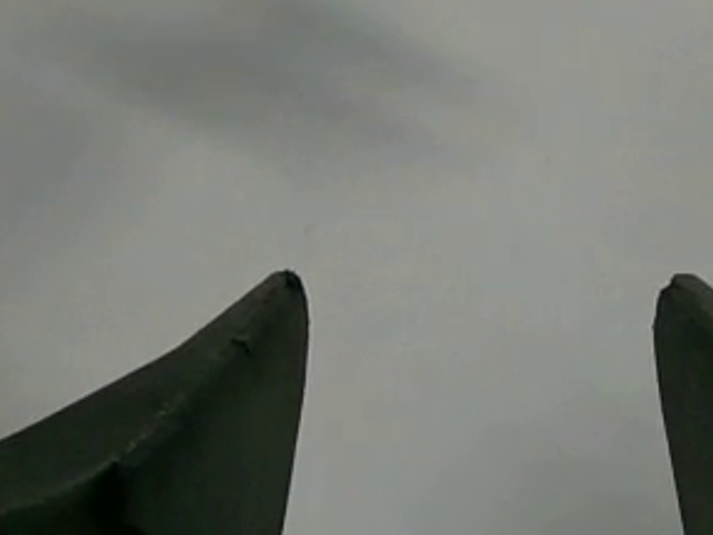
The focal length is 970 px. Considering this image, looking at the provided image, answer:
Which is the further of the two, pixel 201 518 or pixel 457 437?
pixel 457 437

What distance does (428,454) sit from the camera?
424 mm

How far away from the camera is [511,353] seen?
415mm

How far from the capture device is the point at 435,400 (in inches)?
16.91

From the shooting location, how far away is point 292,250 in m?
0.504

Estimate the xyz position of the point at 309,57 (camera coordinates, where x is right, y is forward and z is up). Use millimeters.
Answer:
(-26, 542, 117)

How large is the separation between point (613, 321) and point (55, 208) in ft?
1.222

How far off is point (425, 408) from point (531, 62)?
0.169m

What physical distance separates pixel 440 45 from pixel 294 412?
0.377 meters

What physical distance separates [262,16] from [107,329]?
19.8 cm

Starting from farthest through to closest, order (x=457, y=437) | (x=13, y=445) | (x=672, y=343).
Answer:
(x=457, y=437)
(x=672, y=343)
(x=13, y=445)

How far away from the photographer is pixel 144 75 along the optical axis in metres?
0.619

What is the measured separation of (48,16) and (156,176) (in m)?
0.201

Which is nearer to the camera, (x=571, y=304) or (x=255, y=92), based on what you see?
(x=571, y=304)

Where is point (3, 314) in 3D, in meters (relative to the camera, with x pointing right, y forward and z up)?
(-0.206, 0.617, -0.026)

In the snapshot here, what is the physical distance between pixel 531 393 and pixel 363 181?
14.6 centimetres

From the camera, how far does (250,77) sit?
56.4 cm

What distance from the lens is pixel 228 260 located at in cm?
52.6

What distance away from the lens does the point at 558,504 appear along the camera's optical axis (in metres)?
0.384

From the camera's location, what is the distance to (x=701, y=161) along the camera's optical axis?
390mm

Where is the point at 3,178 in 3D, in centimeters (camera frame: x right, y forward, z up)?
(-22.6, 66.5, 6.0)

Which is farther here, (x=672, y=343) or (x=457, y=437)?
(x=457, y=437)

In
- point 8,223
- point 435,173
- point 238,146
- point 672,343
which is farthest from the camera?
point 8,223
